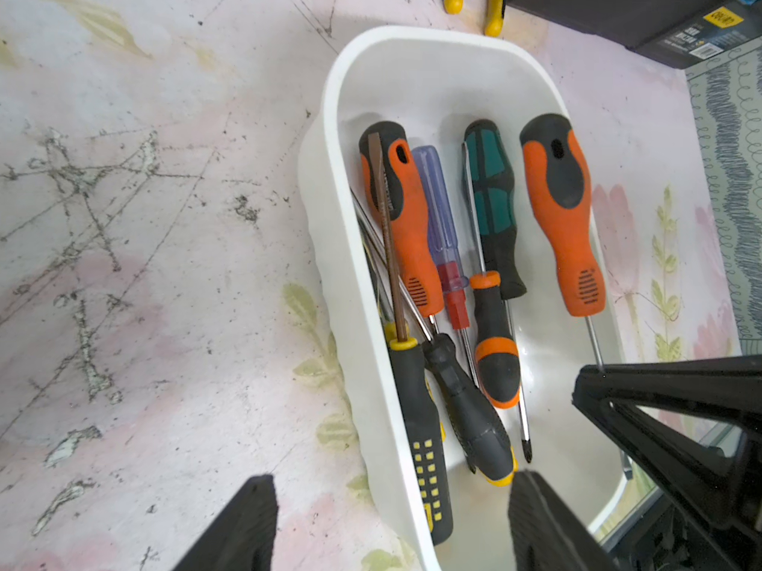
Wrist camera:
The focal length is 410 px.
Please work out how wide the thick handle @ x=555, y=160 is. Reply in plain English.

About 2.2 centimeters across.

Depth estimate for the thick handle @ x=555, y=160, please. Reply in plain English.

About 17.1 centimeters from the camera.

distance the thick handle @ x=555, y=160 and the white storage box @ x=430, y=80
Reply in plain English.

About 9.2 centimeters apart.

